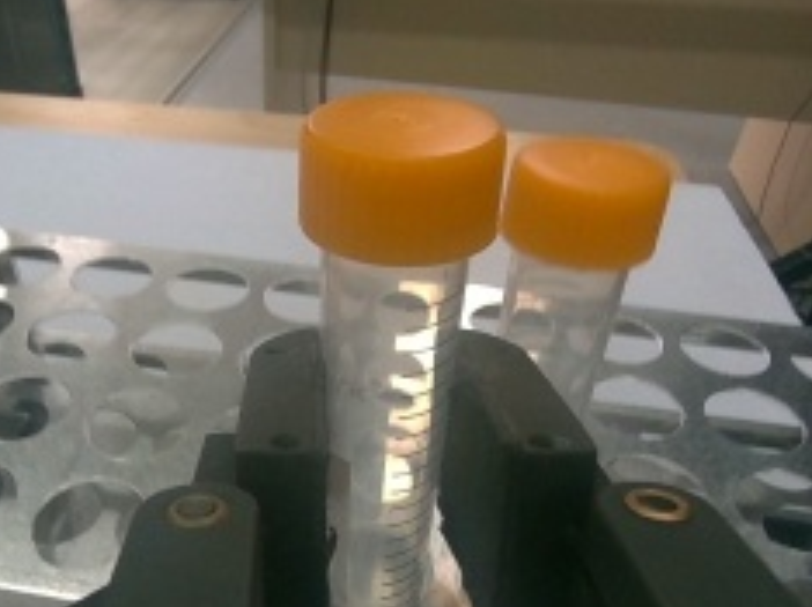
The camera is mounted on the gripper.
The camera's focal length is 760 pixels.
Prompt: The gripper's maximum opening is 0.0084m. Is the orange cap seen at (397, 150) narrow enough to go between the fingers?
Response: no

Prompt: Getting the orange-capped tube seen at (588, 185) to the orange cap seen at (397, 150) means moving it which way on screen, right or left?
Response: left

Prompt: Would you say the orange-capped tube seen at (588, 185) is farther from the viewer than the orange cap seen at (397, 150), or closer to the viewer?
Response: farther

